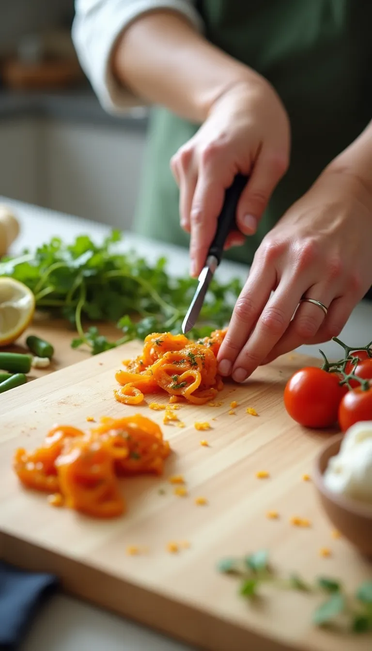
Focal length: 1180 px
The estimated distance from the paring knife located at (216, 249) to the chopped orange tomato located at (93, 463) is 284 mm.
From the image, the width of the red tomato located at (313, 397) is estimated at 44 mm.
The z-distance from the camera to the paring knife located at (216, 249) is 962 mm.
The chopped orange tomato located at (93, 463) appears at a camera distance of 733 mm.
